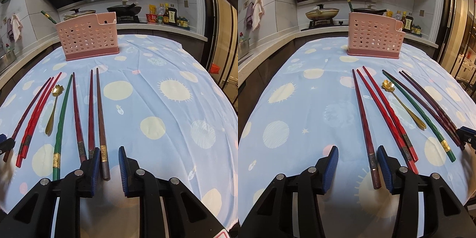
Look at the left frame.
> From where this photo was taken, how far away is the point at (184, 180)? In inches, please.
3.8 inches
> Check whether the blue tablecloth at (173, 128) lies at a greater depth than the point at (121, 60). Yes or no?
no
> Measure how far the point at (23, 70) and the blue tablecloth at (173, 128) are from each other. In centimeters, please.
73.6 centimeters
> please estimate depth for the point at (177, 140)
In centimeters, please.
12.7 centimeters
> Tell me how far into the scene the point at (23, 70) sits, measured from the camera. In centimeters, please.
42.9 centimeters
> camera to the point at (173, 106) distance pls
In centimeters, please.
16.3 centimeters
